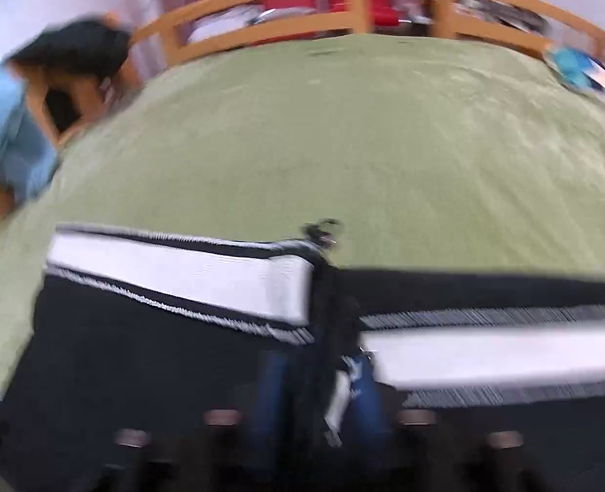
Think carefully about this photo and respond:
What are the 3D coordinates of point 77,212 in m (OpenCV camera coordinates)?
(-0.349, -0.064, 0.371)

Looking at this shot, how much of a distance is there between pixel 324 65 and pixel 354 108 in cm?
28.2

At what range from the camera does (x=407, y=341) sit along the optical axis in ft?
0.453

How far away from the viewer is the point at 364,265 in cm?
20.7

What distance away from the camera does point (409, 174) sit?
0.270 metres

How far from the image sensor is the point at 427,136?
318mm

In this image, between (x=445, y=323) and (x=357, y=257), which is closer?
(x=445, y=323)

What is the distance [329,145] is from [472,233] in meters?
0.187

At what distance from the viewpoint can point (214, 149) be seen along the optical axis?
379 mm

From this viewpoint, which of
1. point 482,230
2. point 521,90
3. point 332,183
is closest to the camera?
point 482,230

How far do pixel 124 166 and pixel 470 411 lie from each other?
0.541m

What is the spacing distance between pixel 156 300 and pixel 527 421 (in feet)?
0.708

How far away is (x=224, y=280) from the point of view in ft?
0.505

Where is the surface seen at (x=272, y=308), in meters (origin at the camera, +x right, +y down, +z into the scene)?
(-0.014, 0.029, 0.140)

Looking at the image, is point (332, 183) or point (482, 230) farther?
point (332, 183)

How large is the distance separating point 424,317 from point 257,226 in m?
0.160

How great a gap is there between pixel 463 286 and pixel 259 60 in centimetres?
80.3

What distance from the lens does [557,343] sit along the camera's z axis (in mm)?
112

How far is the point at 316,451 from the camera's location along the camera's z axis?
0.365ft

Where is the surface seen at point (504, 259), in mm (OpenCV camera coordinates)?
(150, 6, 188)

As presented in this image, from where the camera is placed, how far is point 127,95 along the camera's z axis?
887 millimetres

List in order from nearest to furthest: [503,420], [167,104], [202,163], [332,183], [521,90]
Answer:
[503,420]
[332,183]
[202,163]
[521,90]
[167,104]

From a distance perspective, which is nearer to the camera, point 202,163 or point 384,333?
point 384,333
